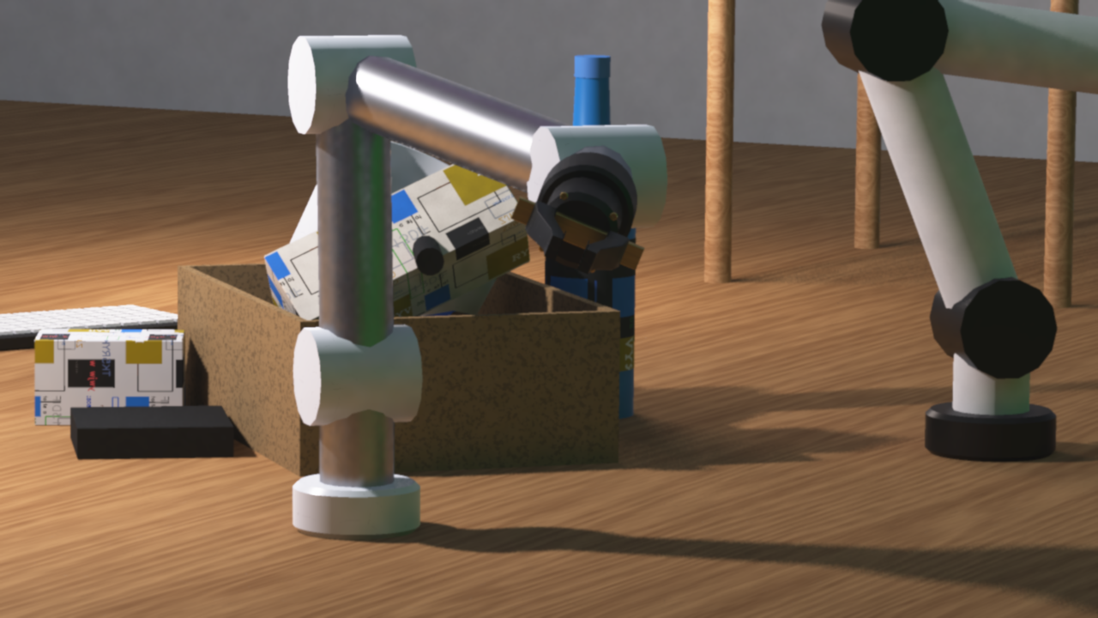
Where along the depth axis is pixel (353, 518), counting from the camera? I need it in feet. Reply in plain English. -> Its depth is about 10.8 feet.
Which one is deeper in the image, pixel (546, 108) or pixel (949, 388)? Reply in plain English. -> Pixel (546, 108).
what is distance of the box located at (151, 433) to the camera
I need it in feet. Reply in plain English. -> The camera is 12.0 feet from the box located at (151, 433).
